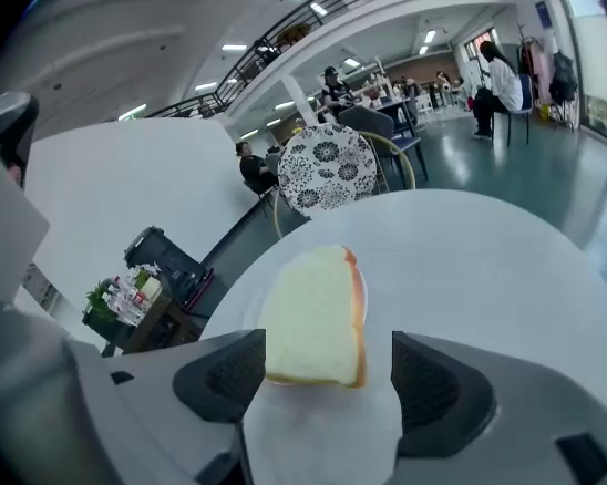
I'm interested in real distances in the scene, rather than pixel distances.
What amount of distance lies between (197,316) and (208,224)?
1618 millimetres

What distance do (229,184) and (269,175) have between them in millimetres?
1211

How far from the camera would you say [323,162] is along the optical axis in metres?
0.650

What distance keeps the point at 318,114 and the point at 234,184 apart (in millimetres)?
2743

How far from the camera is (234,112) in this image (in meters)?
4.235

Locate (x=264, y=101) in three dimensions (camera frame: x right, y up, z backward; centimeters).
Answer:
(-128.4, 428.3, -426.1)

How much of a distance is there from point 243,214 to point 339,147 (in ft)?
9.792

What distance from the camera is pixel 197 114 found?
12.336 ft

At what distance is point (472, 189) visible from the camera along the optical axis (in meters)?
0.951

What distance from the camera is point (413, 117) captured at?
1.297 metres

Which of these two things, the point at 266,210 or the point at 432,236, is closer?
the point at 432,236

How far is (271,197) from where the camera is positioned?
336.5 cm

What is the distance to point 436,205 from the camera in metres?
0.179

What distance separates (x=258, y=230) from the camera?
105.76 inches

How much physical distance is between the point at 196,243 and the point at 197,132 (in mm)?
2027

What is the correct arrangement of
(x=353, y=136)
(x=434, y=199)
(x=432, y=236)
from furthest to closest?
(x=353, y=136)
(x=434, y=199)
(x=432, y=236)

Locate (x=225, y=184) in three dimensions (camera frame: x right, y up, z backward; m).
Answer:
(-1.484, 1.098, -2.993)

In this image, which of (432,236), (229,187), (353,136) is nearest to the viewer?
(432,236)

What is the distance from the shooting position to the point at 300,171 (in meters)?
0.675

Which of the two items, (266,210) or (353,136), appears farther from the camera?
(266,210)

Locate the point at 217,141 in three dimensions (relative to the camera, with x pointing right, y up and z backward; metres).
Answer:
(-1.707, 1.978, -2.883)

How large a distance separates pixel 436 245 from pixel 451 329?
9.2 centimetres

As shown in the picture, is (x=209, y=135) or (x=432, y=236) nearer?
(x=432, y=236)
